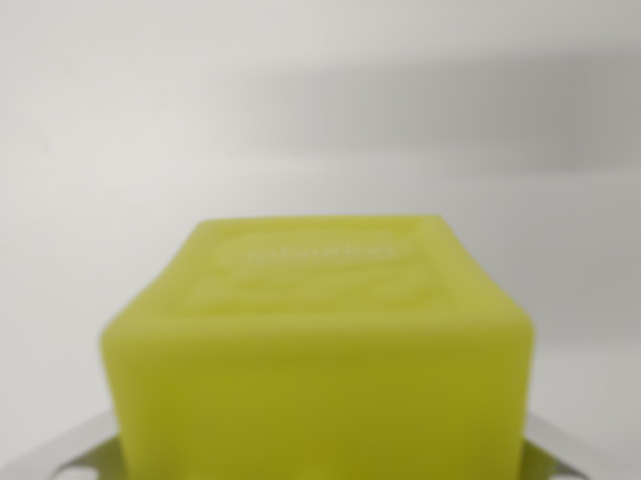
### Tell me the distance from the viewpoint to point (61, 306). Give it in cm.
34.0

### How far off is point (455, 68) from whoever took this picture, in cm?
29.5

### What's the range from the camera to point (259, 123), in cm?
30.5

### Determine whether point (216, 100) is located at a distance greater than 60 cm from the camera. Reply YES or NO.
NO

